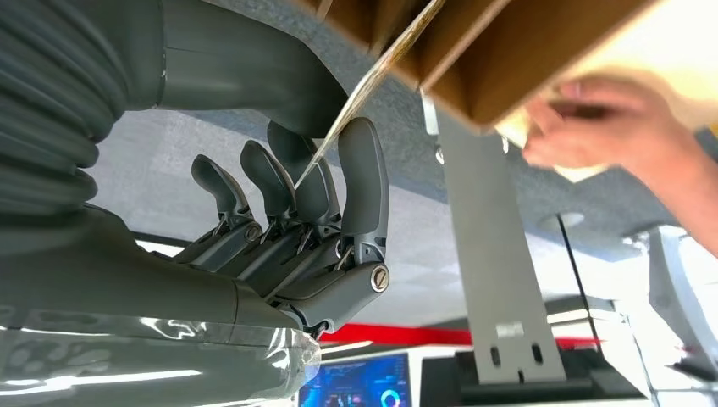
### Is the camera more than 50 cm away from the spot at pixel (677, 158)?
No.

### Is the camera more than 50 cm away from the spot at pixel (619, 147)?
No.

### Is the camera more than 10 cm away from the spot at pixel (611, 91)?
Yes.

### Is the camera more than 15 cm away from the spot at pixel (698, 188)?
Yes.

